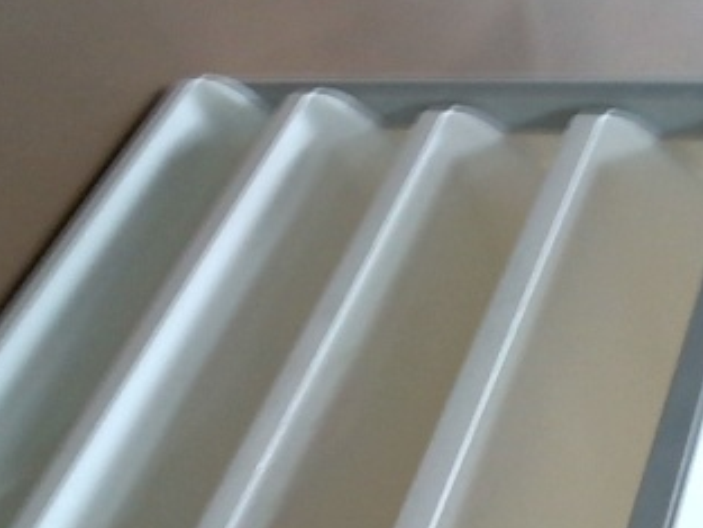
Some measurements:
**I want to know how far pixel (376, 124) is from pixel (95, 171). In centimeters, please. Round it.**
13 cm

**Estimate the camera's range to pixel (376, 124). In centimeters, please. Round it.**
38 cm

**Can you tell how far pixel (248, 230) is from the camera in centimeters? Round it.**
37 cm

